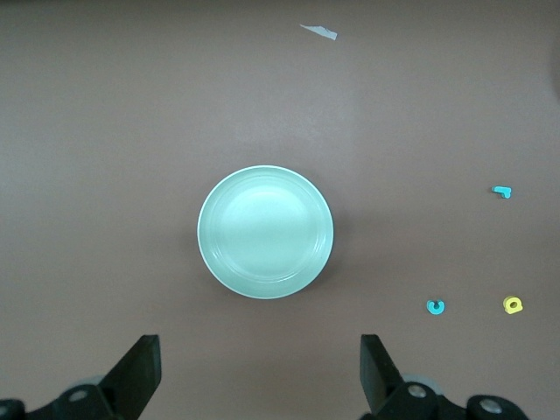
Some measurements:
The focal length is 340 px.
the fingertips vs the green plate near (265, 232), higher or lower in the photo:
lower
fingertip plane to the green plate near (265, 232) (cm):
35.4
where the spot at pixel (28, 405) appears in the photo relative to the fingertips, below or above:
below
